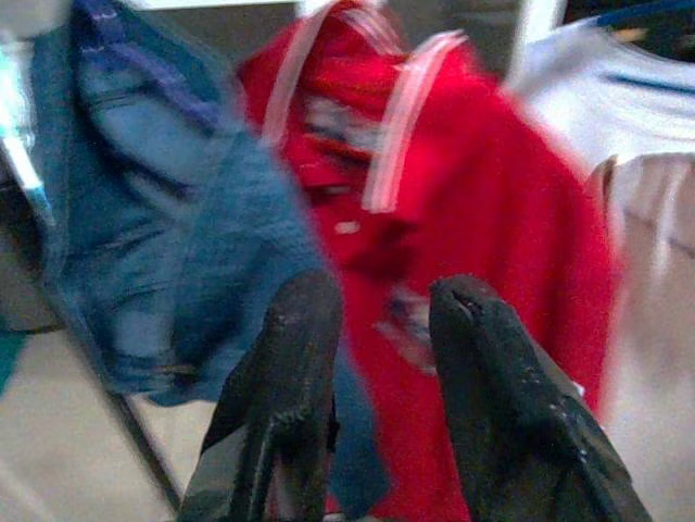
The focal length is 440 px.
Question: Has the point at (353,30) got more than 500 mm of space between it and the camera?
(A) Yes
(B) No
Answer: B

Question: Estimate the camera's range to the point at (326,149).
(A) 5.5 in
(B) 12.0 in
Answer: B

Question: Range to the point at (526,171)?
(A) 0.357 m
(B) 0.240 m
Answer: B

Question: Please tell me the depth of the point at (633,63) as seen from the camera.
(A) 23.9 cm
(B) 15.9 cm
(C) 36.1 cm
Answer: C

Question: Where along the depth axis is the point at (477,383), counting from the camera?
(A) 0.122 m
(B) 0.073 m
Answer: B

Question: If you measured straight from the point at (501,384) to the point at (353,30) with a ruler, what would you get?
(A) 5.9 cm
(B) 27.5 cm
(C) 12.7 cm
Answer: B

